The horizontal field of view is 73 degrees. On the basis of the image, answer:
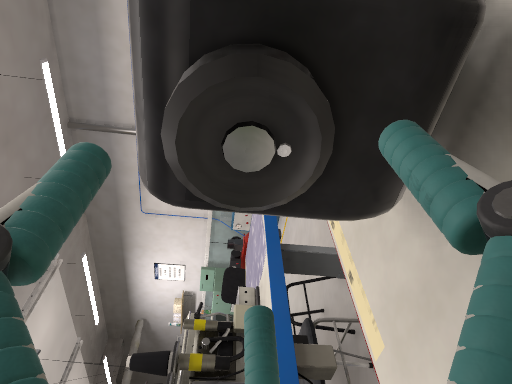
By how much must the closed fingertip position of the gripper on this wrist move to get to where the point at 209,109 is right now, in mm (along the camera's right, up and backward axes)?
(-20, 48, -33)

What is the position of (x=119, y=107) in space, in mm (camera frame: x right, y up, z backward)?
(-1840, 1139, -4643)

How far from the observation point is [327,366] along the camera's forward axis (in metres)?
0.956

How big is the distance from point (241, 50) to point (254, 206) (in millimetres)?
80

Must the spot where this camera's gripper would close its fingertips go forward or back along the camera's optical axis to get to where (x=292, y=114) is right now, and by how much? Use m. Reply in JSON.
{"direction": "forward", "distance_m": 0.036}

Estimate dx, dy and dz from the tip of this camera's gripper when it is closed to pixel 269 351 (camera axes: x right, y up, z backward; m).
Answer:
(0.008, -0.056, -0.011)

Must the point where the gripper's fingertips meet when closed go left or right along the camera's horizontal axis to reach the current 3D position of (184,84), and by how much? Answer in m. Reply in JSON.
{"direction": "left", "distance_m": 0.030}

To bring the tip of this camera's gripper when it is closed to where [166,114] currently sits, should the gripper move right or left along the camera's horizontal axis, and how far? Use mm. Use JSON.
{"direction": "left", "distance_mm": 40}

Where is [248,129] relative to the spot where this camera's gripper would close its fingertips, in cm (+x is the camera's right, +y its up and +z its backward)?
(-0.1, 3.9, -3.4)

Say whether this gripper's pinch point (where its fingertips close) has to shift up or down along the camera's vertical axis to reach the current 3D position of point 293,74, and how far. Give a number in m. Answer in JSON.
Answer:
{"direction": "up", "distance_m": 0.062}

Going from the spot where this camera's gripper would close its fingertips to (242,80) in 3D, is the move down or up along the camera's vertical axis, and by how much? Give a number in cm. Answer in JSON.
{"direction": "up", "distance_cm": 5.8}

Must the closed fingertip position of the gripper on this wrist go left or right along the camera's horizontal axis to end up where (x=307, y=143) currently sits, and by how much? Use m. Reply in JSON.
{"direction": "right", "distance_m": 0.028}

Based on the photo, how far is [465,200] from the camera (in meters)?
0.073

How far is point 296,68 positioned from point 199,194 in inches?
3.22

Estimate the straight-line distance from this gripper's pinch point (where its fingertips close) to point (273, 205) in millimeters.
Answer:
66

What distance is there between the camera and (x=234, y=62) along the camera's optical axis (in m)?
0.150

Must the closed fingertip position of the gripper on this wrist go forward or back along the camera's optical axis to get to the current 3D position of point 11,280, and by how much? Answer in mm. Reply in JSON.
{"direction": "back", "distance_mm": 54}

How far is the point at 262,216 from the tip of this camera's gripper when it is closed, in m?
1.142

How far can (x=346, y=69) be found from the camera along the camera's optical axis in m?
0.181

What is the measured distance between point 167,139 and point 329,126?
0.080m
